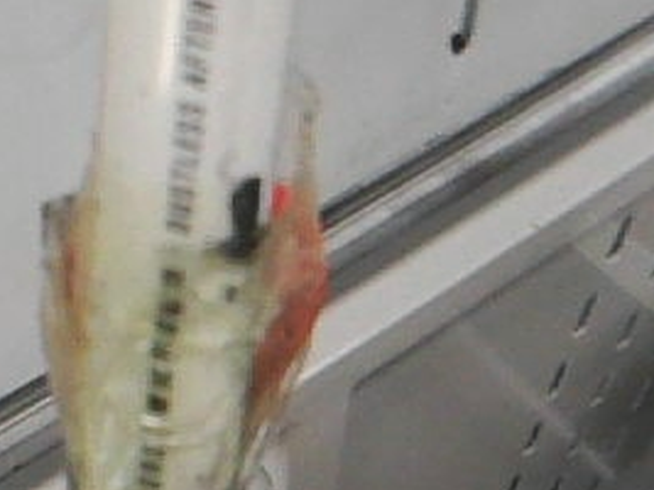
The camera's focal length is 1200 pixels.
> Distance to the surface at (603,383) exceeds distance to the surface at (608,282) by how much? Answer in a sentence.
My estimate is 9.5 cm.
> How much distance separates the camera from the surface at (96,275)? Answer in a sentence.
I'd estimate 9.7 cm.
> Compute the depth of the surface at (606,118) in camera coordinates. Answer in a sentence.
It's about 34.3 cm away.
> which is deeper the surface at (292,221) or the surface at (47,77)
Answer in a sentence.
The surface at (47,77) sits farther back.
> How far is it from the surface at (608,282) over to the surface at (603,383)? Tell me briefly.
Roughly 10.7 cm.
